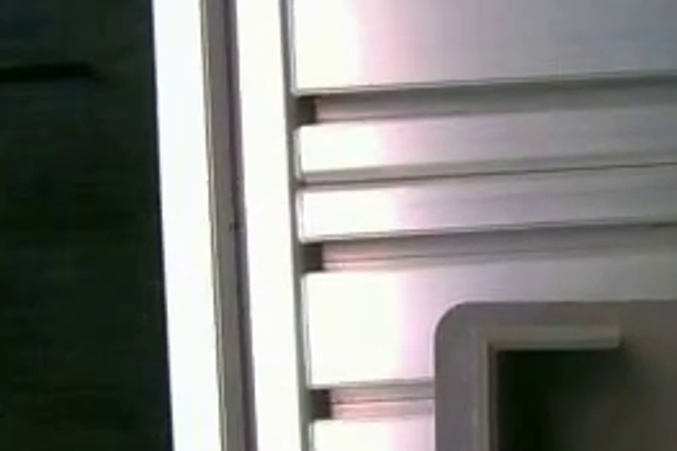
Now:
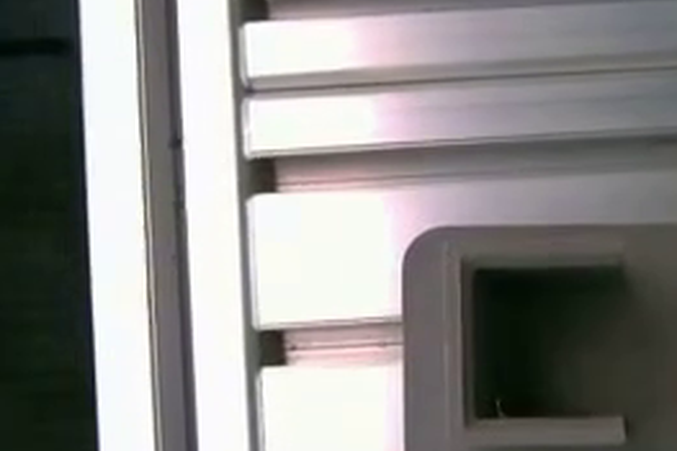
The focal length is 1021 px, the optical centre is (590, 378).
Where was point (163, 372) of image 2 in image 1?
[230, 424]
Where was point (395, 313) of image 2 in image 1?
[427, 375]
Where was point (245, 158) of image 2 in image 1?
[299, 242]
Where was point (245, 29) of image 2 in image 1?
[300, 131]
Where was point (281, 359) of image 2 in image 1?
[329, 412]
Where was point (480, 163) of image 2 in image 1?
[499, 246]
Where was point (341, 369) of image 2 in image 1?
[380, 422]
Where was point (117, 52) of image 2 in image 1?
[190, 152]
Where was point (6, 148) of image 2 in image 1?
[28, 169]
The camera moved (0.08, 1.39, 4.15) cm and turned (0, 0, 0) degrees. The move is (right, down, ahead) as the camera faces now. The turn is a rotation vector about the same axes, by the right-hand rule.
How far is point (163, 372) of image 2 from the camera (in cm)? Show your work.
In image 1: (230, 424)
Lens distortion: small
Corrected for the turn = (230, 424) rotated by (0, 0, 0) degrees = (230, 424)
Shift in x = 230 - 163 = 67 px
Pixels from centre = 230 - 590 = -360 px
Depth = (focal length * move right - pixels from centre * move ahead) / shift = (1021 * 0.08 - (-360) * 4.15) / 67 = (81.68 - (-1494)) / 67 = 1575.68 / 67 = 23.5 cm
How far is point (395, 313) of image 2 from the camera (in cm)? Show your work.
In image 1: (427, 375)
Lens distortion: small
Corrected for the turn = (427, 375) rotated by (0, 0, 0) degrees = (427, 375)
Shift in y = 375 - 313 = 62 px
Pixels from centre = 375 - 378 = -3 px
Depth = (focal length * move down - pixels from centre * move ahead) / shift = (1021 * 1.39 - (-3) * 4.15) / 62 = (1419.19 - (-12.45)) / 62 = 1431.64 / 62 = 23.1 cm
